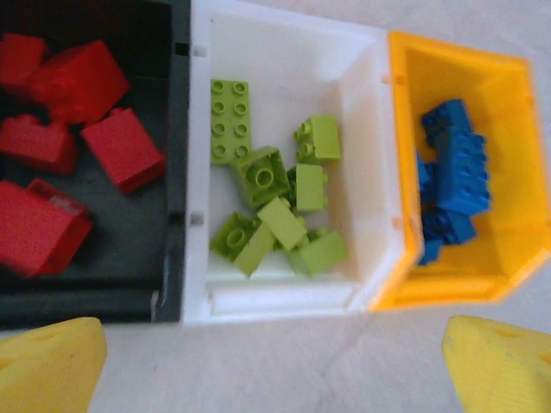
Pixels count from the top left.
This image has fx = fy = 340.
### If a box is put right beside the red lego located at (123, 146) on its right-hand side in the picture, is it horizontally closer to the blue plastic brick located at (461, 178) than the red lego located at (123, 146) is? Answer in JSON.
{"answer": "yes"}

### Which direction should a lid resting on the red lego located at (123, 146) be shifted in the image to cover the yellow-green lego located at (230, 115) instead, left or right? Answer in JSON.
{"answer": "right"}

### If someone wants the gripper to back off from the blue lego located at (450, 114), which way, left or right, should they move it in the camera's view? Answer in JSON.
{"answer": "left"}

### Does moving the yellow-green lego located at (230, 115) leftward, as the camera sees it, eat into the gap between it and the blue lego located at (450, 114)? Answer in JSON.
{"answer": "no"}

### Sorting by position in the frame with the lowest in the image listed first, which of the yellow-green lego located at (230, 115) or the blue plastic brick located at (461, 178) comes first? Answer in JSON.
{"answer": "the blue plastic brick"}

